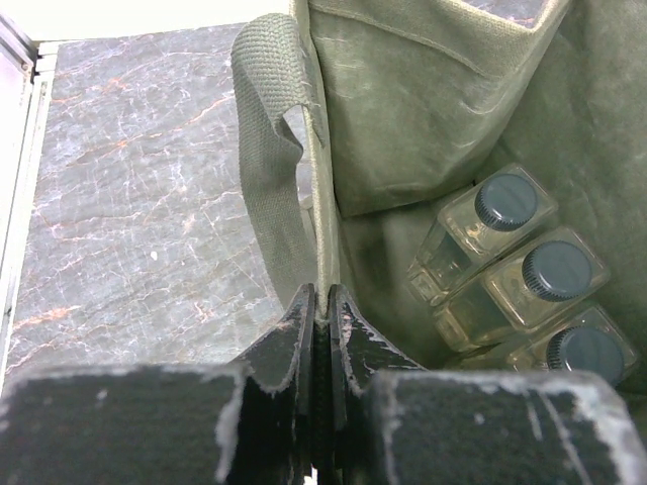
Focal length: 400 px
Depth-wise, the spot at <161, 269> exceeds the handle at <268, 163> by 261mm.
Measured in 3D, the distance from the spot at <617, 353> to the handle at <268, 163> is 210mm.
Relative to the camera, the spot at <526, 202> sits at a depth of 244mm.
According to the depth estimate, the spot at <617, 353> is 212mm from the camera.
